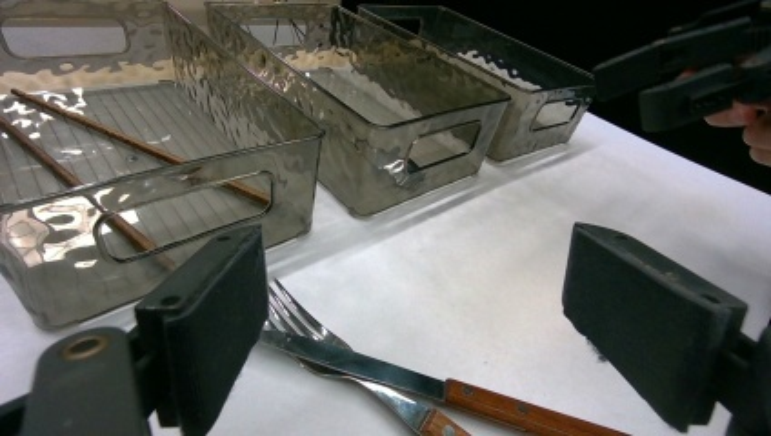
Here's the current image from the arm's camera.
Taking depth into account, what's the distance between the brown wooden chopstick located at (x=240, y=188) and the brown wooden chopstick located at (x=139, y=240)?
around 7.5 centimetres
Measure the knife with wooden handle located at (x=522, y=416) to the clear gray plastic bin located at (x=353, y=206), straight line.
around 17.0 centimetres
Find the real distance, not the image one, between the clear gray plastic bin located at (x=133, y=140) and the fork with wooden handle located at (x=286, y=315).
around 19.7 centimetres
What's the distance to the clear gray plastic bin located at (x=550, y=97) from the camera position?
around 36.6 centimetres
